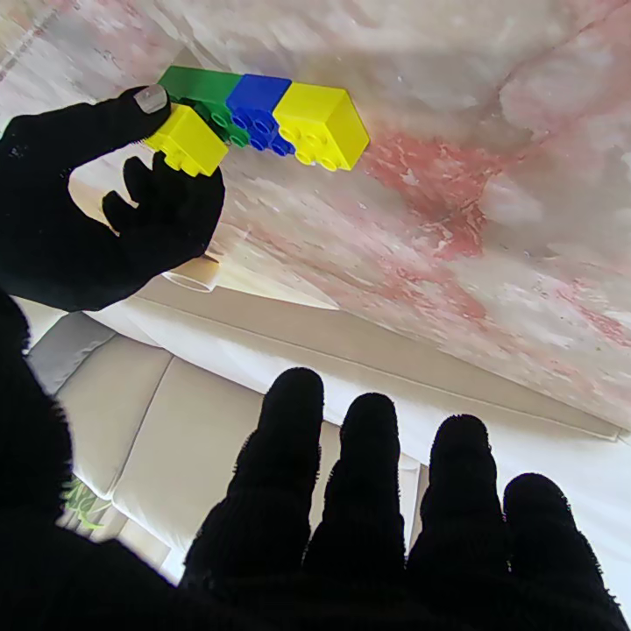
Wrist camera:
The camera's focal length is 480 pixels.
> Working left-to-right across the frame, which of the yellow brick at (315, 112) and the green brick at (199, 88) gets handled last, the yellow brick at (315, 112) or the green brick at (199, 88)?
the yellow brick
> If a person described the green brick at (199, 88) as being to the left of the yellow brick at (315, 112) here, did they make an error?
no
